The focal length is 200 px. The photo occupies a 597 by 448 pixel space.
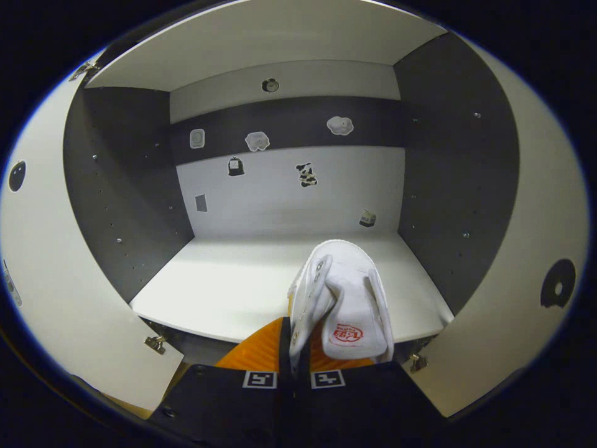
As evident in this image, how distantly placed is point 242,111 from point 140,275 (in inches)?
15.61

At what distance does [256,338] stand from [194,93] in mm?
486

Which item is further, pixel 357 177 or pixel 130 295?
pixel 357 177

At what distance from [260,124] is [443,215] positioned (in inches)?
13.94

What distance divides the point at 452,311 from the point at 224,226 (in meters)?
0.477

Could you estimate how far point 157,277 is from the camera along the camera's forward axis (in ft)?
0.971

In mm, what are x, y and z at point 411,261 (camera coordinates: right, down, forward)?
(202, 74, 307)

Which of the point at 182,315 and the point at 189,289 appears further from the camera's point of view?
the point at 189,289

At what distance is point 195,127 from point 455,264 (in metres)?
0.528

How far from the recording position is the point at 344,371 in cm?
6.2

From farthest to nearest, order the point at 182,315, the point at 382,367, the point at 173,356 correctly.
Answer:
the point at 173,356, the point at 182,315, the point at 382,367

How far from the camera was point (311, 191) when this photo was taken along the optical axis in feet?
1.270

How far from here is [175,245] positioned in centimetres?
37.9

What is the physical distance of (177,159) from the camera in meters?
0.368

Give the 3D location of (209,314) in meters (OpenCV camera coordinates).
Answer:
(-0.121, 0.140, 0.227)

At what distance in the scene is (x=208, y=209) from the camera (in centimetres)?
42.3

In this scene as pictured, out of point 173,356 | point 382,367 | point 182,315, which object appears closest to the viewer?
point 382,367

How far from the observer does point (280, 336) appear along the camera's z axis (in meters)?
0.106

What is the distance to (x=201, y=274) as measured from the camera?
1.025 feet

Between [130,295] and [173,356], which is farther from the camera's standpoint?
[173,356]

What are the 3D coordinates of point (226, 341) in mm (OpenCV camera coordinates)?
(-90, 168, 200)

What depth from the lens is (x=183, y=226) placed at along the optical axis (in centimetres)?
41.8

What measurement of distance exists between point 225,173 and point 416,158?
1.208 feet
